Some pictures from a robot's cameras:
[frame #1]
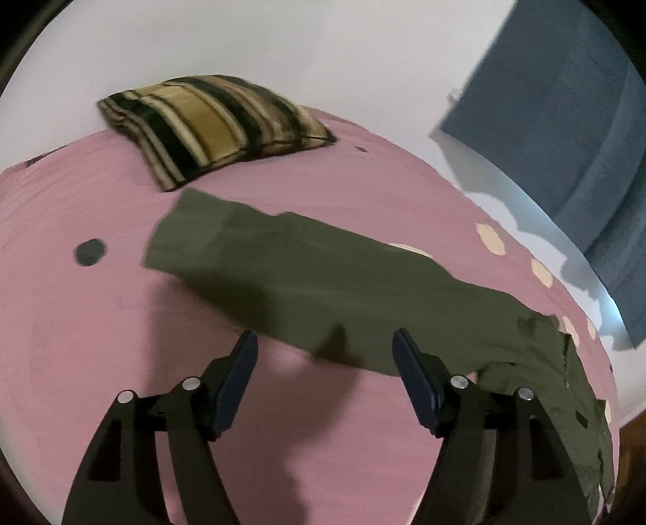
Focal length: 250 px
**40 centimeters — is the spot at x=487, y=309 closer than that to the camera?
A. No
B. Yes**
B. Yes

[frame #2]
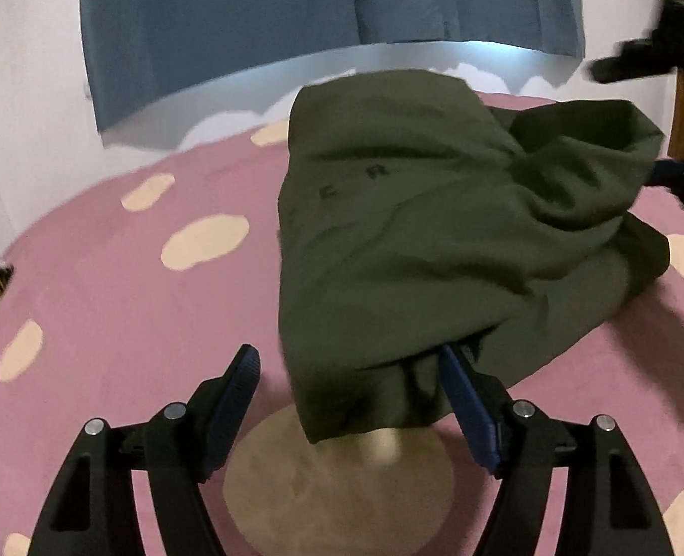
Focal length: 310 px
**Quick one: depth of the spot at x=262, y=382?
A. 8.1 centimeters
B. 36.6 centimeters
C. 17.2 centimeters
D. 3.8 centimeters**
C. 17.2 centimeters

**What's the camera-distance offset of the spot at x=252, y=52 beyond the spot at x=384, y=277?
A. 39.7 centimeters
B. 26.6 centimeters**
A. 39.7 centimeters

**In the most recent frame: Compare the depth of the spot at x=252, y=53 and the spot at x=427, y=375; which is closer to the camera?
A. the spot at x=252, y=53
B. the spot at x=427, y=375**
B. the spot at x=427, y=375

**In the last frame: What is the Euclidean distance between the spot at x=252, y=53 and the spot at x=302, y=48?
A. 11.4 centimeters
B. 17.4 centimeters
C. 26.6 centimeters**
A. 11.4 centimeters

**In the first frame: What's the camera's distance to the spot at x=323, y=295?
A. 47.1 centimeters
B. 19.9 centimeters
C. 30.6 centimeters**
B. 19.9 centimeters

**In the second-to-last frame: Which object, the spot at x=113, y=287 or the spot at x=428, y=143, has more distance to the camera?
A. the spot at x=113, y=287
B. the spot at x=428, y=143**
B. the spot at x=428, y=143

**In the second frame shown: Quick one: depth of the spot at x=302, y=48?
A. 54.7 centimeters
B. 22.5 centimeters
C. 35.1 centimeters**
A. 54.7 centimeters

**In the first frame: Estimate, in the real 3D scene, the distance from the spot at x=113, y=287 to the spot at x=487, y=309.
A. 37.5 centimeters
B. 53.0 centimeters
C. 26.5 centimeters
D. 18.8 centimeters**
A. 37.5 centimeters

